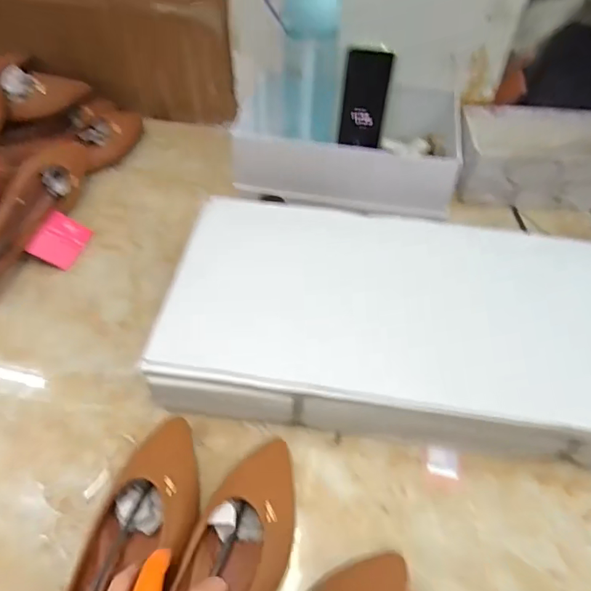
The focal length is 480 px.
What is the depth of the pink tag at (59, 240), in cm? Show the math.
Edge pixels: (72, 219), (45, 263)
Physical size parallel to the image plane ≈ 6.8 cm
Apparent size = √((72 - 45)² + (263 - 219)²) = 52 px
Depth = focal length × physical size / apparent size = 480 × 6.8 / 52 = 62.8 cm
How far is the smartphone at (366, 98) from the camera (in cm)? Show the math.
Edge pixels: (371, 49), (357, 146)
Physical size parallel to the image plane ≈ 15.2 cm
Apparent size = √((371 - 357)² + (146 - 49)²) = 98 px
Depth = focal length × physical size / apparent size = 480 × 15.2 / 98 = 74.4 cm
